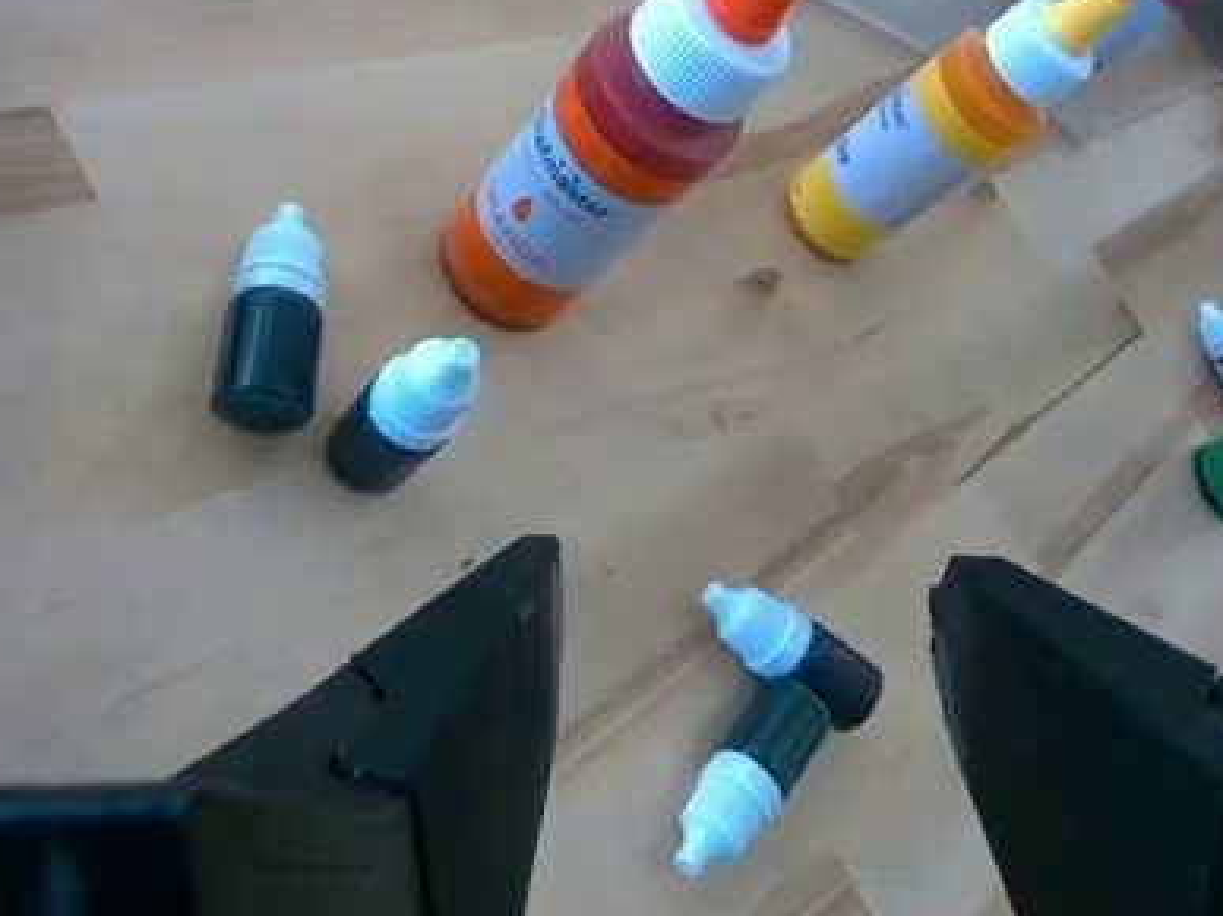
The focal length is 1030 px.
> Planning a pinch grasp: is the small food coloring bottle @ (267, 361) narrower than the 0.8 centimetres finger gap?
no
> Find the depth of the orange-capped bottle @ (633, 131).
19.2 centimetres
